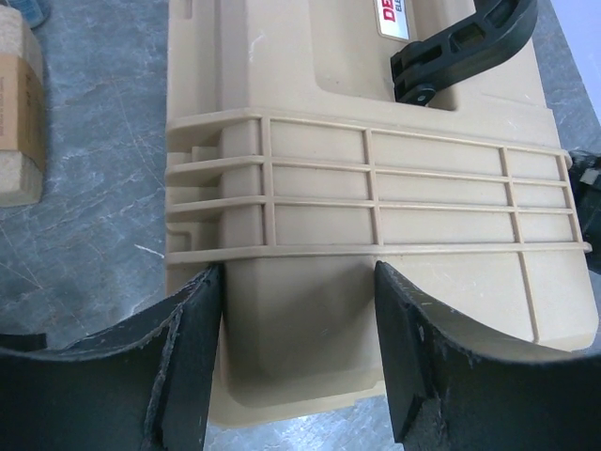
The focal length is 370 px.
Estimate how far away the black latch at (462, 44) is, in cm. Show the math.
Real size: about 2.5 cm
Edges: (452, 25), (478, 73)
Size in pixels = sqrt((478 - 452)^2 + (73 - 25)^2) = 55 px
Distance from the camera = focal length * real size / size in pixels = 370 * 2.5 / 55 = 16.8 cm
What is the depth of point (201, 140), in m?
0.148
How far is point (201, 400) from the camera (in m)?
0.111
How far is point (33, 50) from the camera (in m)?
0.296
